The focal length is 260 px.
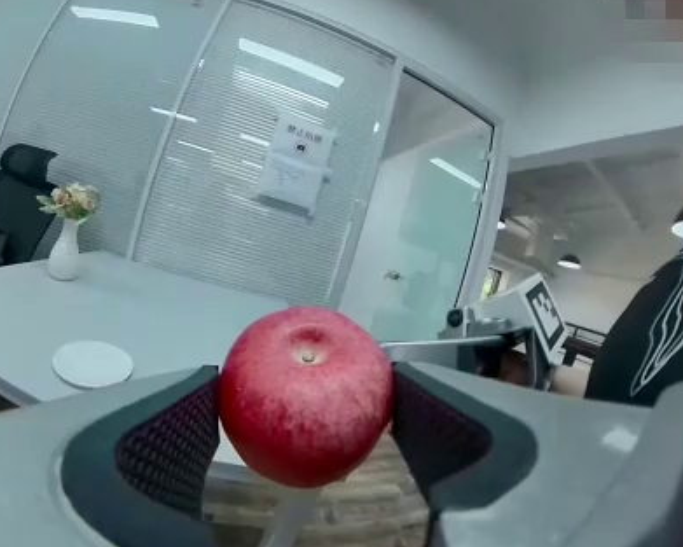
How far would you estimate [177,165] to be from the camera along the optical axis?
1.102 m

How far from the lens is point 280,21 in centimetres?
111.5

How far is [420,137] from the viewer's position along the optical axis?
1.622 meters

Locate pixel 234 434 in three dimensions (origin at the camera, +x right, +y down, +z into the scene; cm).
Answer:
(-3.4, 5.5, 7.9)

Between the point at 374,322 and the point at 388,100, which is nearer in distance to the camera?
the point at 388,100

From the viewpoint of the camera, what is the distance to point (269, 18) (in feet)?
3.575

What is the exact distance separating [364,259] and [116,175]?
4.878 feet

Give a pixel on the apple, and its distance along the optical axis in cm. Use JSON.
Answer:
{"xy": [303, 394], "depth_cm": 7.7}

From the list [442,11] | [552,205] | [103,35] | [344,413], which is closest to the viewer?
[344,413]

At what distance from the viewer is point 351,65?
1.308 m

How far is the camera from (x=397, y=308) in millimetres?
1818

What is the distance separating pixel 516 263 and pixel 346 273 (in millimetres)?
3947

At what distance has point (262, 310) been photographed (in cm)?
110.7

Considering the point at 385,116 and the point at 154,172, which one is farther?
the point at 385,116

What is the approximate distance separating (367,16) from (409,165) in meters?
1.082

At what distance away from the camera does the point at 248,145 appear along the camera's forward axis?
1207 mm

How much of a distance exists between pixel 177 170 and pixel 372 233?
1.175 m

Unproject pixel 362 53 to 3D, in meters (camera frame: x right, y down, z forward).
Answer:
(0.163, -1.364, 1.314)
